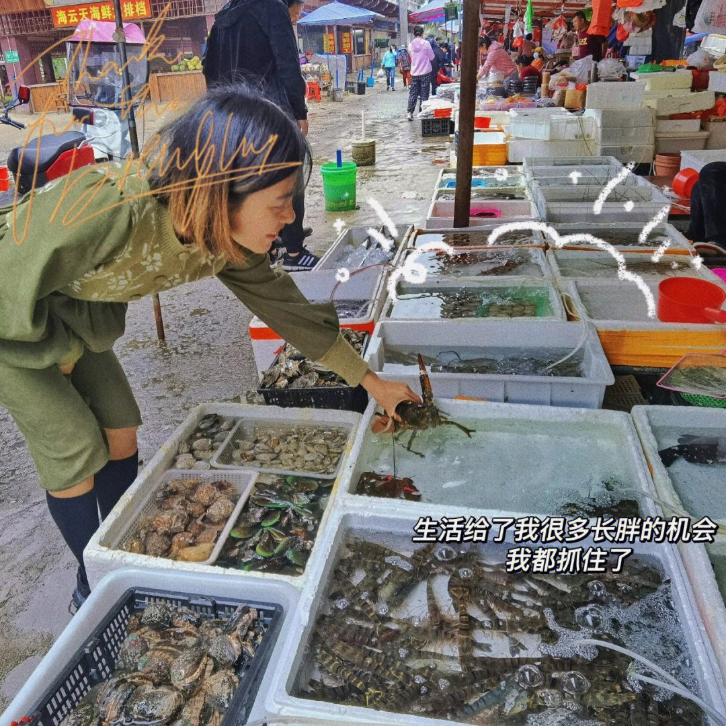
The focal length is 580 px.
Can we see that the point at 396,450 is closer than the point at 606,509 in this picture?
No

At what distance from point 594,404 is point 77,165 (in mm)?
3537

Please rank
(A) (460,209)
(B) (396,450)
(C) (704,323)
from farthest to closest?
(A) (460,209), (C) (704,323), (B) (396,450)

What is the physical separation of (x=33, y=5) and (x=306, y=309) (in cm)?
1910

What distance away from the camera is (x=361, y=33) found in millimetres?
32812

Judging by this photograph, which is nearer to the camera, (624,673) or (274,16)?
(624,673)

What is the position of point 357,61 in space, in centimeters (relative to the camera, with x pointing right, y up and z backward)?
(-28, 1678, -3212)

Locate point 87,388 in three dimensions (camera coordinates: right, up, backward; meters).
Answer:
(-0.86, -0.08, -1.80)

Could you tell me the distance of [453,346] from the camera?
2.43 m

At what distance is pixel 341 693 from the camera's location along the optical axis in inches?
46.0

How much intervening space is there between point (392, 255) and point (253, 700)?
3055 mm

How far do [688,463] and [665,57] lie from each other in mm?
10692

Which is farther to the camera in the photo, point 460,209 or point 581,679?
point 460,209

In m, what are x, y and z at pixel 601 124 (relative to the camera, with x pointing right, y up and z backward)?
(2.45, 2.45, -5.94)

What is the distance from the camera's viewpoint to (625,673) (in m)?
1.18

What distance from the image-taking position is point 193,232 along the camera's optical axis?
1.30 metres

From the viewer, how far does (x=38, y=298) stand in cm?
120

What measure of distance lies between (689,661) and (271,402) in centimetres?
174

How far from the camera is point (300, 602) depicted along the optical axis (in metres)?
1.28

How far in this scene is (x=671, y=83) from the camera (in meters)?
6.23

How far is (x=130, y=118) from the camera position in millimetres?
3062

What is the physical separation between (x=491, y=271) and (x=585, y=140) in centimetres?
401

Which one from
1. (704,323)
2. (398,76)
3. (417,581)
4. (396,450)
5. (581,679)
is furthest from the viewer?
(398,76)
